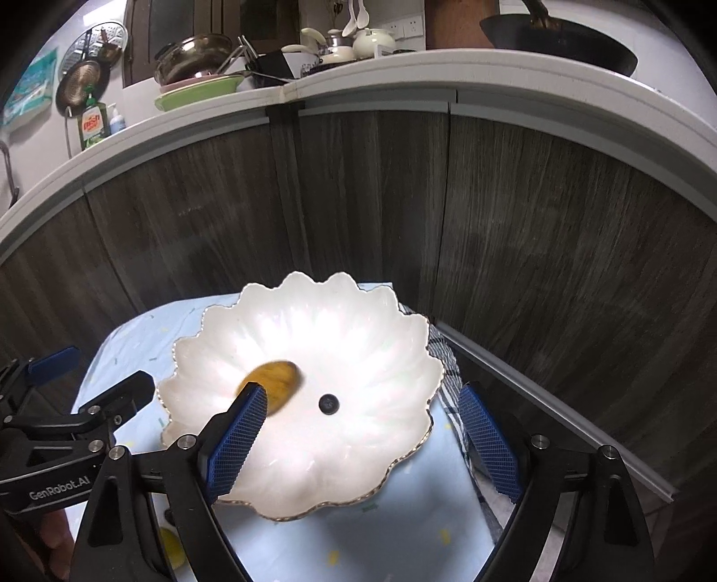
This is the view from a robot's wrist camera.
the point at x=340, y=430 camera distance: 253 millimetres
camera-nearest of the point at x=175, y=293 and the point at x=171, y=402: The point at x=171, y=402
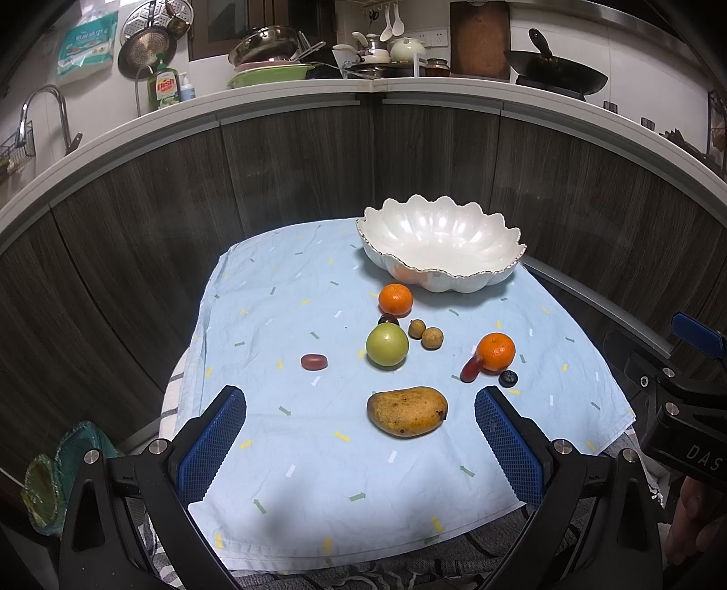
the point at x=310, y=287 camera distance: 430 millimetres
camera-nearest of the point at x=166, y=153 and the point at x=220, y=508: The point at x=220, y=508
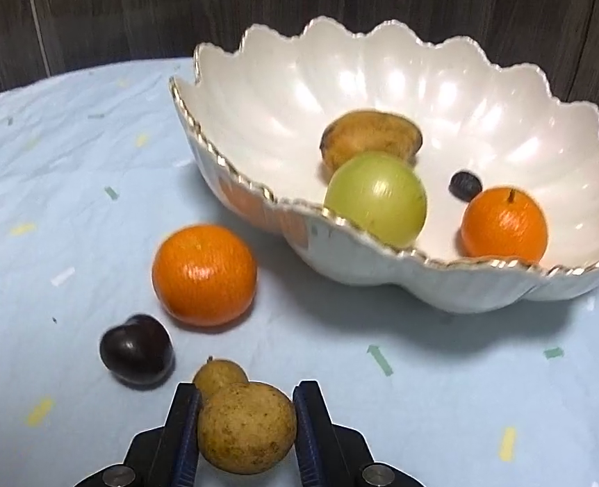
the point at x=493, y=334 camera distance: 186 millimetres
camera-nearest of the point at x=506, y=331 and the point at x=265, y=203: The point at x=265, y=203
